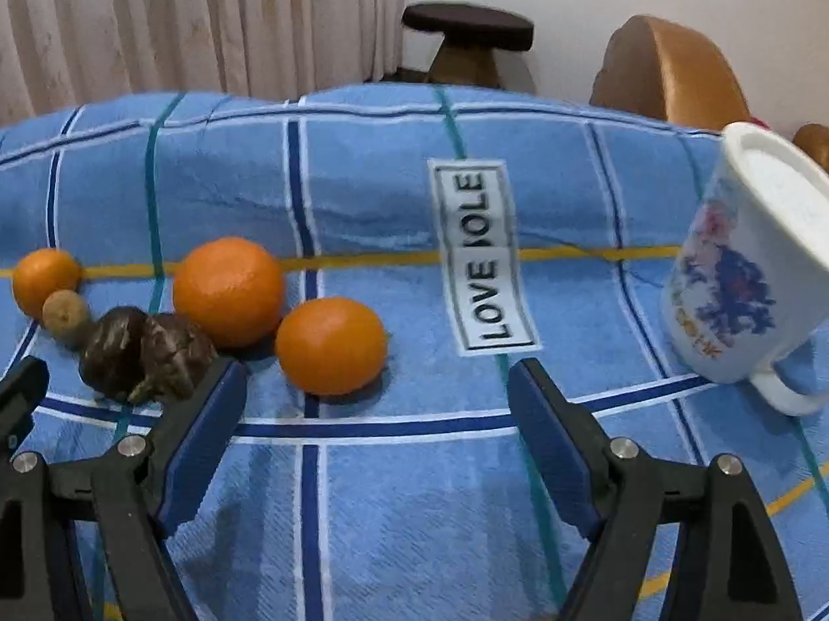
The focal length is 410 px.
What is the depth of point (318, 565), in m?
0.099
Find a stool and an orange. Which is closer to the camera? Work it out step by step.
Stool: pixel (471, 31), depth ≈ 149.6 cm
Orange: pixel (331, 346), depth ≈ 13.4 cm
Compare the depths: 13.4 < 149.6
Answer: orange
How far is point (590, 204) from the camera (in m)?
0.183
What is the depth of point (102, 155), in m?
0.184
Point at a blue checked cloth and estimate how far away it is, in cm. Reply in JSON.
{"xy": [397, 517], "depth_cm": 11.2}
